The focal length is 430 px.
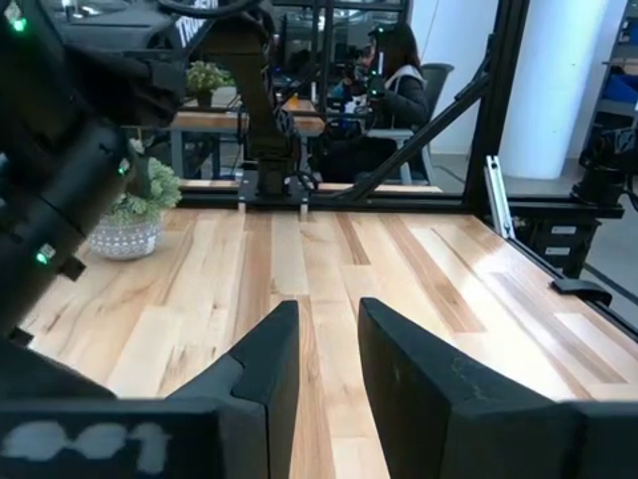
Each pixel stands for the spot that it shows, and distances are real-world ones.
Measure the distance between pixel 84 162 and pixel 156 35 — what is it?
0.10 m

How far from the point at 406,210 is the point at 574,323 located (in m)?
0.37

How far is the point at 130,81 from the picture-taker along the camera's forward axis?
0.21 meters

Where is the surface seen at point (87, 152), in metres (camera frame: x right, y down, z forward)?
(-0.110, -0.041, 0.197)

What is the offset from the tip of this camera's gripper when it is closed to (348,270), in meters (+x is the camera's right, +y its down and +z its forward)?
(0.034, 0.020, 0.449)

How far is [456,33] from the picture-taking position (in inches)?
148.60

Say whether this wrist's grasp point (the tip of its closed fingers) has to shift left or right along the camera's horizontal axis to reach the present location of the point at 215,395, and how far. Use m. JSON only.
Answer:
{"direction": "left", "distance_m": 0.018}

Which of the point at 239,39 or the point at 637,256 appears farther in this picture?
the point at 637,256

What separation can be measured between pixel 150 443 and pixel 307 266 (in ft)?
1.73

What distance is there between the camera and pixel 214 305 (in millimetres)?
459

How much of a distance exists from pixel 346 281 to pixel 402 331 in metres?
0.45

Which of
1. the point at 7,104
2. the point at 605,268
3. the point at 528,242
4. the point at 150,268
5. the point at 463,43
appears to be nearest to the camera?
the point at 7,104

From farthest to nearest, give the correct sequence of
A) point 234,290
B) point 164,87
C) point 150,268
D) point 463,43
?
point 463,43
point 150,268
point 234,290
point 164,87

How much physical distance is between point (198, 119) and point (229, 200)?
50.06 inches

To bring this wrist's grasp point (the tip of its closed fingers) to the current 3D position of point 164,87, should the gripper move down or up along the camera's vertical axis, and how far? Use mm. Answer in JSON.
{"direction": "up", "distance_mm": 103}

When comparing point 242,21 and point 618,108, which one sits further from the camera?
point 618,108

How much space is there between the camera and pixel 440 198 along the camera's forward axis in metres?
0.82

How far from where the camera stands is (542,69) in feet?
11.79

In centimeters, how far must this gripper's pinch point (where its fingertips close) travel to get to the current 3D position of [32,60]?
15.7

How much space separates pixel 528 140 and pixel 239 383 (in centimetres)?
420.3

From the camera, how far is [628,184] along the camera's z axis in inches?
32.02

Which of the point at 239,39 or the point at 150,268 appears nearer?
the point at 239,39

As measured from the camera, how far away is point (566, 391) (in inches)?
14.61

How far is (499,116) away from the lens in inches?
29.10

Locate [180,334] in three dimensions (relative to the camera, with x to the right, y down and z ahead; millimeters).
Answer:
(-134, 91, 406)

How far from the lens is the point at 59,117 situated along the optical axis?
18.1 cm

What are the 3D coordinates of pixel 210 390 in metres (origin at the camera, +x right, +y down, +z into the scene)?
(-0.016, 0.022, 0.061)
